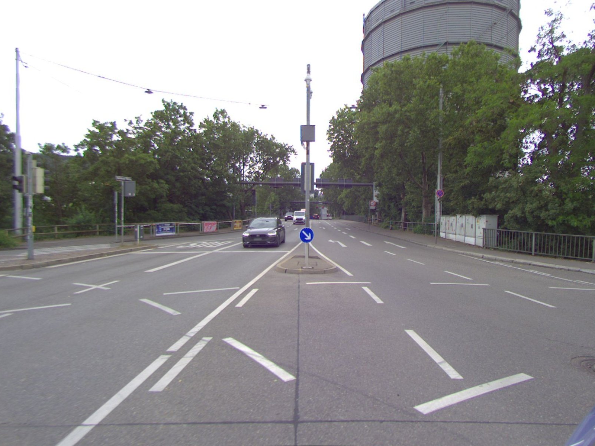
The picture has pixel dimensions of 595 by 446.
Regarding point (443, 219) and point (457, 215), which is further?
point (443, 219)

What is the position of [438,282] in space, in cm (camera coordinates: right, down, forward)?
(331, 134, 851)

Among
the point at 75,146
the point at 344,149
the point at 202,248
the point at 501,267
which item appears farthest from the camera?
the point at 344,149

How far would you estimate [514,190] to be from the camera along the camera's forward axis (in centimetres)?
1653

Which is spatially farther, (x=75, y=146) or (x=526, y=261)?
(x=75, y=146)

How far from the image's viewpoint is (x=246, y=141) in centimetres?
4540

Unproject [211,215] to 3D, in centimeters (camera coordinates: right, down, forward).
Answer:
(-921, -81, 4006)

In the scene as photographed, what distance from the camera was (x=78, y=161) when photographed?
29.1m

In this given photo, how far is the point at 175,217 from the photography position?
34.8 metres

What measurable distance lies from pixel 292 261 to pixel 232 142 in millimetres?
35579

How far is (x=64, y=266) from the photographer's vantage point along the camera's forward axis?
11.6m

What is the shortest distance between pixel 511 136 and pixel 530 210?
355 centimetres

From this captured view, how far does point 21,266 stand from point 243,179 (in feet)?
121

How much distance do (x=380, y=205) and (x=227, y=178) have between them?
17928 millimetres

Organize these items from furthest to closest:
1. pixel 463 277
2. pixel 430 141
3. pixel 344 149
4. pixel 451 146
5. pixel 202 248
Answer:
pixel 344 149
pixel 430 141
pixel 451 146
pixel 202 248
pixel 463 277

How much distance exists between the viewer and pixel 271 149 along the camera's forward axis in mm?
49291

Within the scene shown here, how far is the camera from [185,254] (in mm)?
14492

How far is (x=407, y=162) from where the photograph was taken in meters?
28.9

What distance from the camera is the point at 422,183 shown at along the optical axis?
33.4 meters

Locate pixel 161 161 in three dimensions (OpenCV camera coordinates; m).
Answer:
(-13.97, -6.11, 38.63)

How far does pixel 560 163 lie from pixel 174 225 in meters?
25.6

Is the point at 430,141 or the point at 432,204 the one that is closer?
the point at 430,141

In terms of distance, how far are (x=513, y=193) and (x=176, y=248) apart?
1564 centimetres
